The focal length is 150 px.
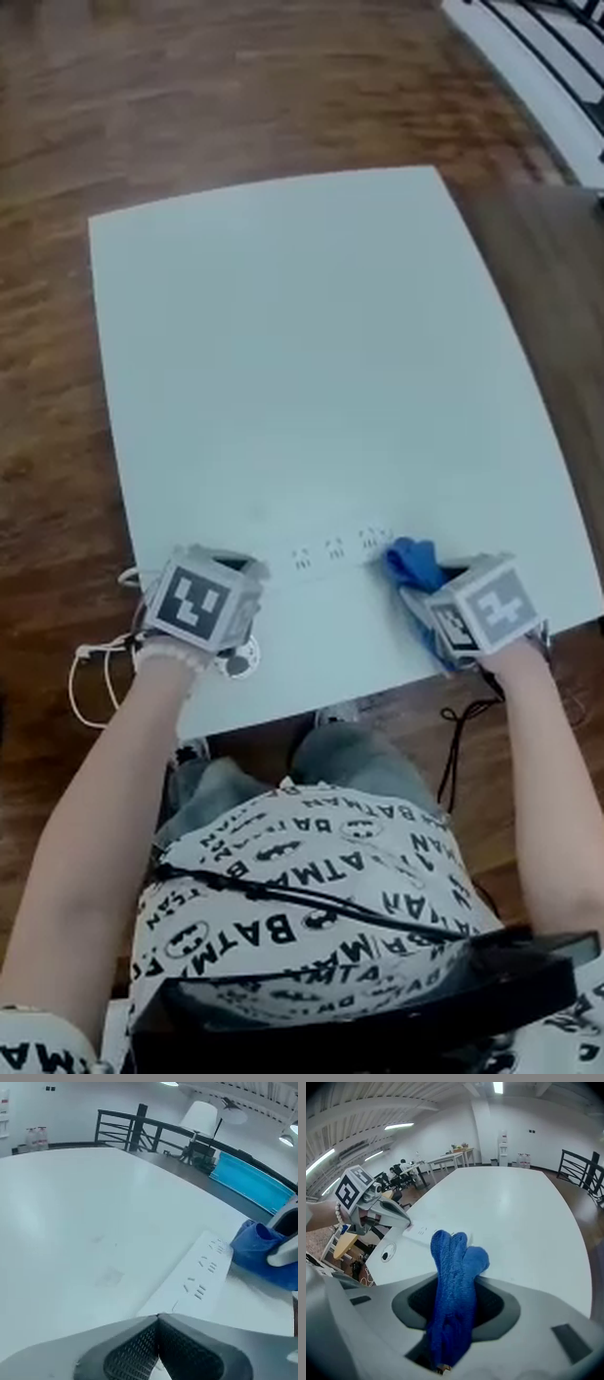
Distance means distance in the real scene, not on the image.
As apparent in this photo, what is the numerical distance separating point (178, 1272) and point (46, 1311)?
0.142 metres

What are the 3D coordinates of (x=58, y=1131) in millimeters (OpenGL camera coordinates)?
(-1928, 2142, -2534)

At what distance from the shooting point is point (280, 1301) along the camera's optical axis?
17.5 centimetres

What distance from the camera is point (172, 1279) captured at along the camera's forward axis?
157 mm

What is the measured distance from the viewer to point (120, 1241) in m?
0.196

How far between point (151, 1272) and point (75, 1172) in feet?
1.030

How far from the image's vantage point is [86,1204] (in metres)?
0.241

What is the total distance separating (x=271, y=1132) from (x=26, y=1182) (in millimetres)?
5219

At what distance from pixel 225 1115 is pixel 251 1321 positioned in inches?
34.72

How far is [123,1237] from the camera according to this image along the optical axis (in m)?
0.204

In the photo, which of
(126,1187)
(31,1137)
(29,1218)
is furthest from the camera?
(31,1137)

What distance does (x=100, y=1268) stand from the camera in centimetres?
15.6

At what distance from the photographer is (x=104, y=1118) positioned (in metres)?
2.745

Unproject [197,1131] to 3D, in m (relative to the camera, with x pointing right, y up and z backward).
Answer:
(0.257, 0.544, -0.698)

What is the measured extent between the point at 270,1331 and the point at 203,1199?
14.13 inches

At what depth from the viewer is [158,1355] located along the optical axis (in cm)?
9.2

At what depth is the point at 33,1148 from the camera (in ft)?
7.568

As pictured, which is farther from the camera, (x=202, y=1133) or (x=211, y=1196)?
(x=202, y=1133)

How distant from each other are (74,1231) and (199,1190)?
41.5 cm

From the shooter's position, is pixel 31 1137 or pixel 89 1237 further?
pixel 31 1137

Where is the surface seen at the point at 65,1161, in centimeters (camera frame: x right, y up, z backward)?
(-24.2, 20.3, -37.4)

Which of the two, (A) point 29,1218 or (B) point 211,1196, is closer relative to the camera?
(A) point 29,1218

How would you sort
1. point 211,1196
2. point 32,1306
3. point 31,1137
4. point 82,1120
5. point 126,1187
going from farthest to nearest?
point 82,1120 > point 31,1137 > point 211,1196 > point 126,1187 > point 32,1306
